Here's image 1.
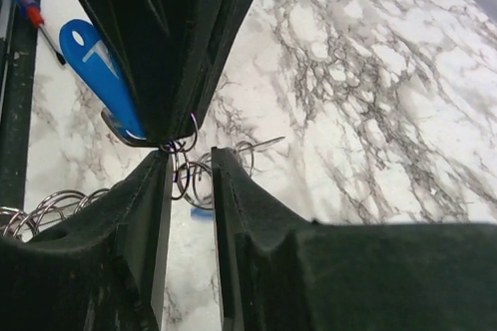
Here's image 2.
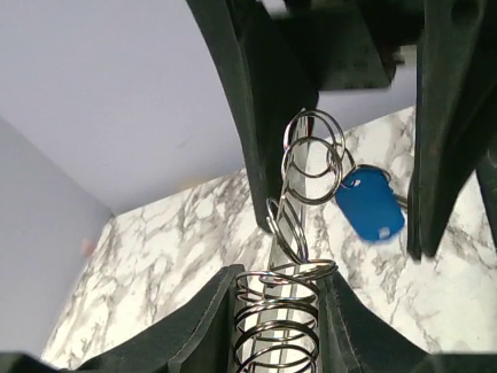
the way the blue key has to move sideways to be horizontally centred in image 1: right.
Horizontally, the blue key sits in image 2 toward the right.
